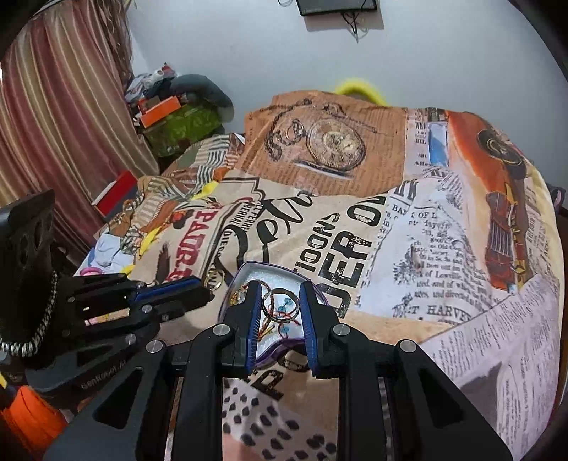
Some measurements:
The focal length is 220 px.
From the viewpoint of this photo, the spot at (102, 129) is 44.5 inches away.
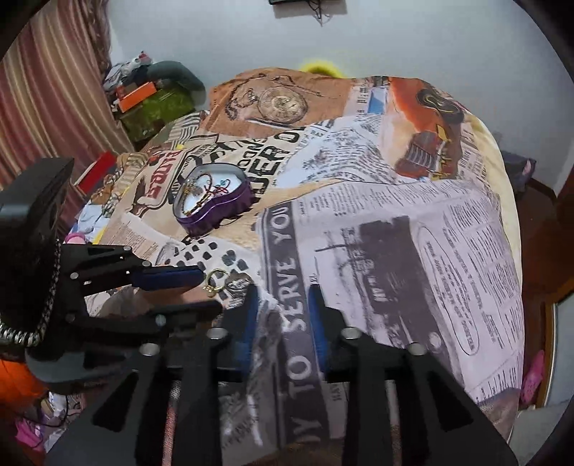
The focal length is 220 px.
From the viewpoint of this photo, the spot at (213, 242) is 7.8 inches away.
